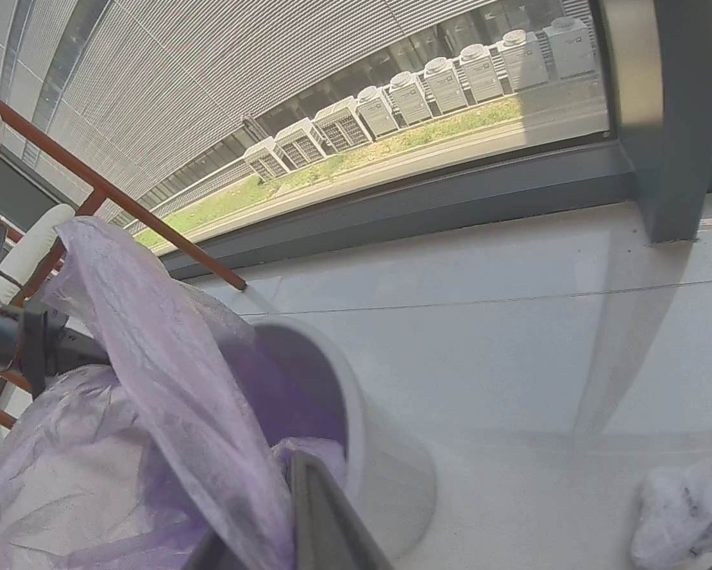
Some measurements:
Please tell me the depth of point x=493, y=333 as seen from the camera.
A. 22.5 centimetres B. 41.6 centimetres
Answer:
B
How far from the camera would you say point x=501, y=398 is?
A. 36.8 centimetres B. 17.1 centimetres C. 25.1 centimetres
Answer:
A
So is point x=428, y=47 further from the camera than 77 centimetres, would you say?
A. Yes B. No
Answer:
B
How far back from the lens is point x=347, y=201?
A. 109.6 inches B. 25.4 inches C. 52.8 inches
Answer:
B
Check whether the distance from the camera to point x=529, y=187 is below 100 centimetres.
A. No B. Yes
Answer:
B
